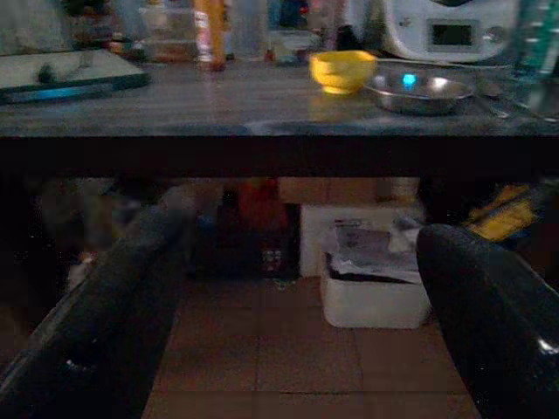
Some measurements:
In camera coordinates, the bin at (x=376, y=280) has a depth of 91.0 centimetres.
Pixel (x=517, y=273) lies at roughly 7.1 centimetres from the camera.
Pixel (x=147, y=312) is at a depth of 7.0 centimetres.
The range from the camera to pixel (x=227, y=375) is 91.2 centimetres.
